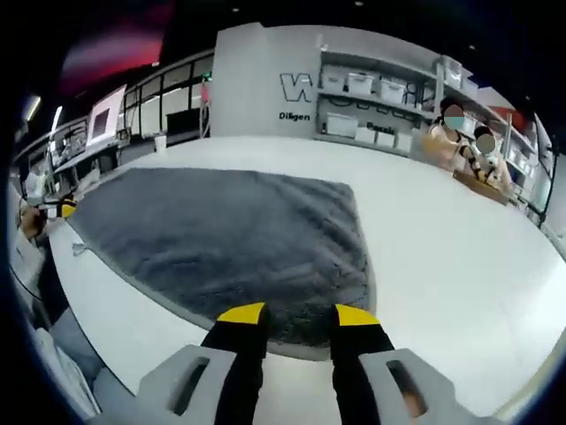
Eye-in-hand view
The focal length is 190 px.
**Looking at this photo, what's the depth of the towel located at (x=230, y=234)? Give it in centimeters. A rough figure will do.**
20

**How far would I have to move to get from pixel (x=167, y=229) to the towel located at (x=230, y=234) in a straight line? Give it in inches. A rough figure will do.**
3

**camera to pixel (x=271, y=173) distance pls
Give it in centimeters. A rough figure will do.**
38

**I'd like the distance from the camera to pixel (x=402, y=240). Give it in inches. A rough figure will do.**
8

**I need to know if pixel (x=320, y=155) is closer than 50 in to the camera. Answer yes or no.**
yes

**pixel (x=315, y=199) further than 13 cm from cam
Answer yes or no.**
yes

